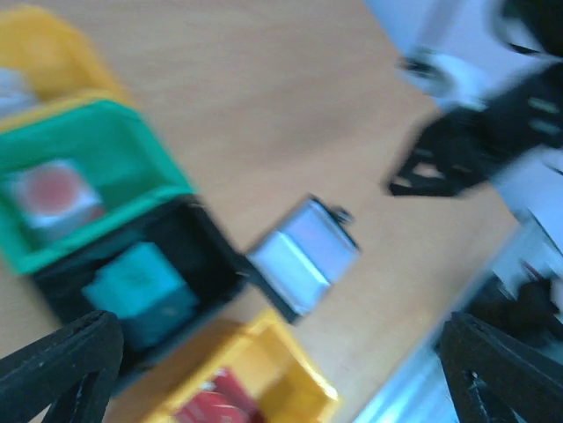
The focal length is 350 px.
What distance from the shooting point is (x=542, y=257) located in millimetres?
670

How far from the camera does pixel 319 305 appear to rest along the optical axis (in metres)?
0.448

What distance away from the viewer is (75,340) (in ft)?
0.246

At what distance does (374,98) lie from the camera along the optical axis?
2.067 ft

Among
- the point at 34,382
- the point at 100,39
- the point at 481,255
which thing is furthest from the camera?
the point at 481,255

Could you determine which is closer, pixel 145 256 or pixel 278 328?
pixel 278 328

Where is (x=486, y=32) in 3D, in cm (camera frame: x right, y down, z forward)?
(37.4, -31.9, 61.5)

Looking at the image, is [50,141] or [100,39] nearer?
[50,141]

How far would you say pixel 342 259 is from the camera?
1.548ft

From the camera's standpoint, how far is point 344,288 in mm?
471

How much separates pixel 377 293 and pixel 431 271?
116mm

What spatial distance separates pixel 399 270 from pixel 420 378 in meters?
0.150

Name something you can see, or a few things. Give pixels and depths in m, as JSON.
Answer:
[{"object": "black bin", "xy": [198, 233], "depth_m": 0.394}, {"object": "teal card", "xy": [140, 287], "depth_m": 0.353}]

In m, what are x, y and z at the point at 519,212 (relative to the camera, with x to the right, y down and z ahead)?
(0.503, 0.008, 0.712)

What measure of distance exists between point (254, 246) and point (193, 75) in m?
0.259

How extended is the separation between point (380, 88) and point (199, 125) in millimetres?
367

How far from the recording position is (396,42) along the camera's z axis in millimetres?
725

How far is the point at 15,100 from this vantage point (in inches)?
14.12
